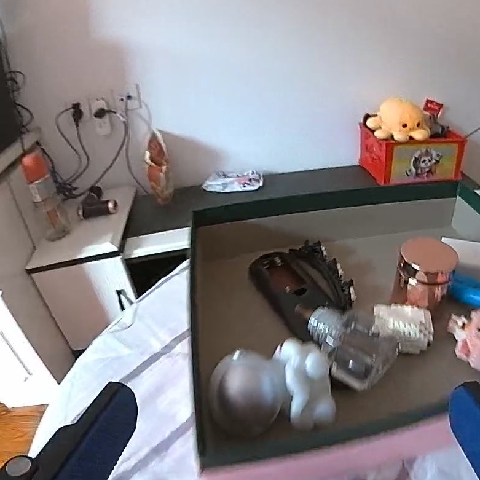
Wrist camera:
**Picture this frame reflected across its vertical center line. On which side of the pink-lidded jar, left or right, does the silver ball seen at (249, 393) land?**
right

**After mirroring the image horizontally, which of the two has the larger x coordinate, the pink-lidded jar or the silver ball?**
the silver ball

**Does a band rising from the image's bottom edge touch the pink-lidded jar before it touches the silver ball?**
no

**Sorting the pink-lidded jar and the silver ball by pixel row counted from the top, smallest first, which ends up first in the list: the pink-lidded jar or the silver ball?**
the pink-lidded jar

